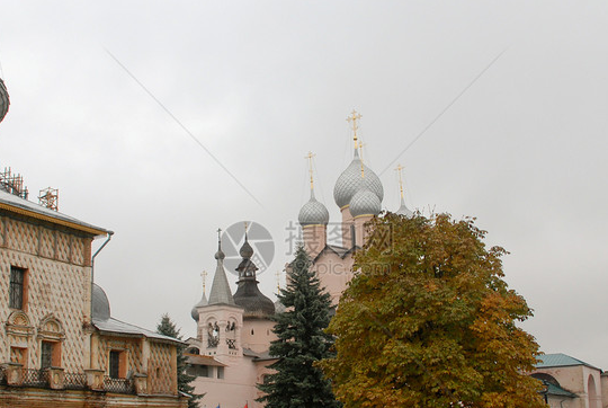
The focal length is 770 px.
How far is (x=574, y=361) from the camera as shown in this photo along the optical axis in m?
60.5

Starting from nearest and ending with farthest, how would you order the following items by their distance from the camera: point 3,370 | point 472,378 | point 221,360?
point 472,378, point 3,370, point 221,360

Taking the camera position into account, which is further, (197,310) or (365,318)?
(197,310)

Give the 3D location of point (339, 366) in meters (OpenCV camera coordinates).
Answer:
(1.00, 4.60, 21.48)

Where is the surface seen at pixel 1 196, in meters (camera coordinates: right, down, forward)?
(-10.78, -0.25, 27.50)

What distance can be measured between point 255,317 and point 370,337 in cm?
3629

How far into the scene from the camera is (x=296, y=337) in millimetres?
30610

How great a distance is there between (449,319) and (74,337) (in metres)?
15.2

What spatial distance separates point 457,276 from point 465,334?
1518 millimetres

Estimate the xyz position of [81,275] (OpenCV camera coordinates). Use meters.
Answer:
(-8.44, 2.72, 29.09)

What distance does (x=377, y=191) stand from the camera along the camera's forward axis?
193 ft

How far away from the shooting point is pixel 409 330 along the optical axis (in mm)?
19366

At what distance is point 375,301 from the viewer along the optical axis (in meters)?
20.7

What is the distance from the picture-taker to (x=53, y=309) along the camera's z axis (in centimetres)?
2761

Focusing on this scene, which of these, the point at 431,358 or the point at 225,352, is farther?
the point at 225,352

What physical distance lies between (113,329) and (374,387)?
1373 centimetres

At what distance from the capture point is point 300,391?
29.7 metres

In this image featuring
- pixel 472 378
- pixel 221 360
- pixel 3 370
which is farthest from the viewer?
pixel 221 360

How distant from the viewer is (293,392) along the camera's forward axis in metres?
29.9

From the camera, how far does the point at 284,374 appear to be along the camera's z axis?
98.6ft

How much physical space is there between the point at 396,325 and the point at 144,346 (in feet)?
46.5

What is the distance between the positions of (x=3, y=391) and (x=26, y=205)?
679cm

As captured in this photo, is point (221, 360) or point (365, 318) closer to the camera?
point (365, 318)
